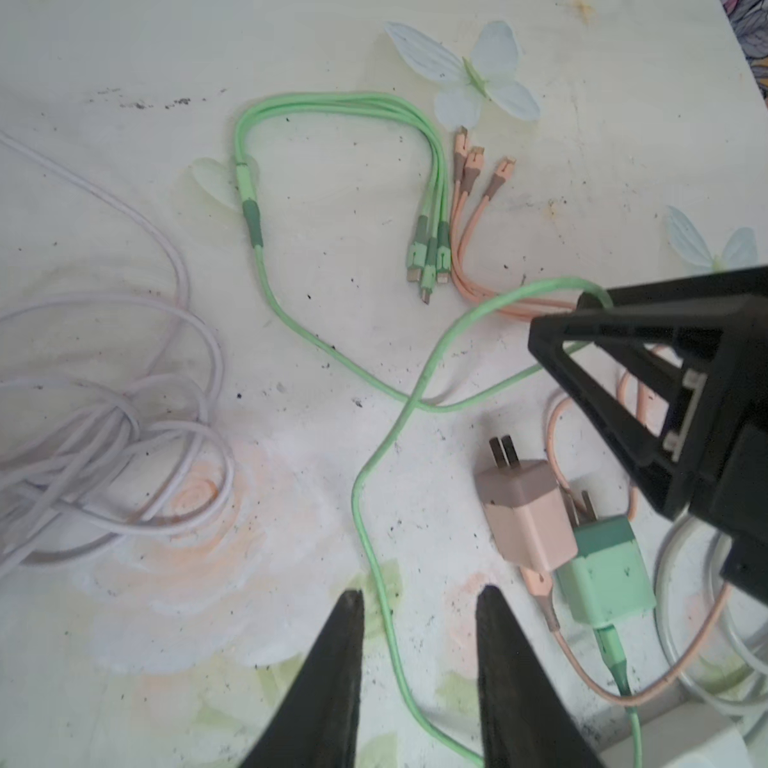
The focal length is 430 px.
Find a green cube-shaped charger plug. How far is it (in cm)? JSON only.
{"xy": [601, 580], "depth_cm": 22.7}
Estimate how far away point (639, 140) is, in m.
0.359
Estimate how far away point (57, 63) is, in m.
0.218
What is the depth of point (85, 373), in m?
0.193
